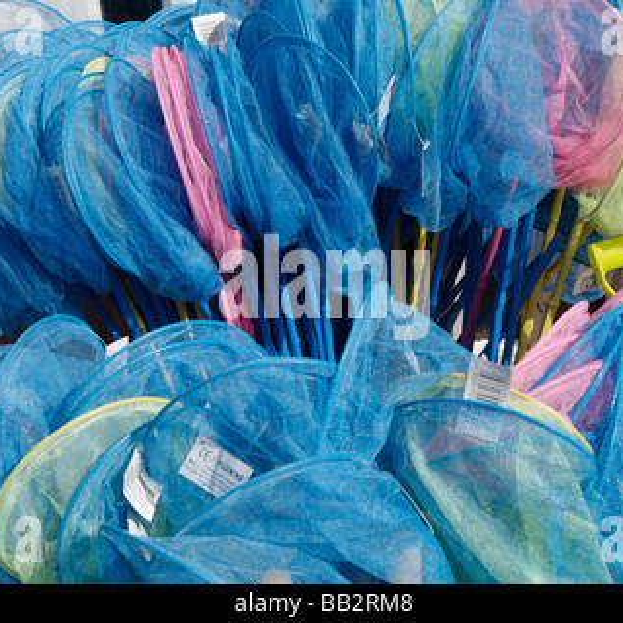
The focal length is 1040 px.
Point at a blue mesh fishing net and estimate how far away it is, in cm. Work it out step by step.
Location: (295, 534)
Opposite edges: (112, 545), (424, 526)
Span in the image = √((424 - 112)² + (545 - 526)²) = 313 px
Physical span ≈ 20.1 cm
Depth = focal length · physical span / span in the image = 1040 · 20.1 / 313 = 66.8 cm
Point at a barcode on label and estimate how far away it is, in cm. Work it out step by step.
Location: (141, 487)
Opposite edges: (135, 446), (149, 520)
Span in the image = √((149 - 135)² + (520 - 446)²) = 75 px
Physical span ≈ 5.2 cm
Depth = focal length · physical span / span in the image = 1040 · 5.2 / 75 = 72.1 cm
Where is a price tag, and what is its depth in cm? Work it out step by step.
Location: (213, 467)
Opposite edges: (186, 457), (249, 479)
Span in the image = √((249 - 186)² + (479 - 457)²) = 67 px
Physical span ≈ 4.5 cm
Depth = focal length · physical span / span in the image = 1040 · 4.5 / 67 = 69.9 cm
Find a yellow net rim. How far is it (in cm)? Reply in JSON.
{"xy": [38, 452], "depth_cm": 72.4}
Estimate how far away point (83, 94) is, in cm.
92.6
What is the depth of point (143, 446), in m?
0.724
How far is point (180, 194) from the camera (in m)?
0.954
